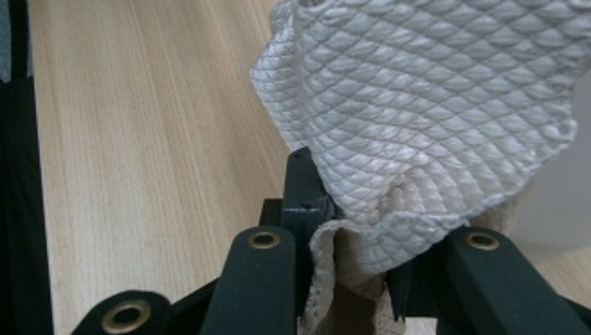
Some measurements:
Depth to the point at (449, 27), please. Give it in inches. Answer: Close to 2 in.
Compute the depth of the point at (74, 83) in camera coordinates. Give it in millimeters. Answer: 188 mm or so.
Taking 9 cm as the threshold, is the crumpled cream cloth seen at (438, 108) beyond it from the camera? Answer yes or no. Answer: no
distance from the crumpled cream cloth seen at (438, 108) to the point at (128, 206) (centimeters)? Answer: ~14 cm
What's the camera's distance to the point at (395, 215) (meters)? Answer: Close to 0.07 m.
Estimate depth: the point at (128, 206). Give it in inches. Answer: Depth: 6 in.
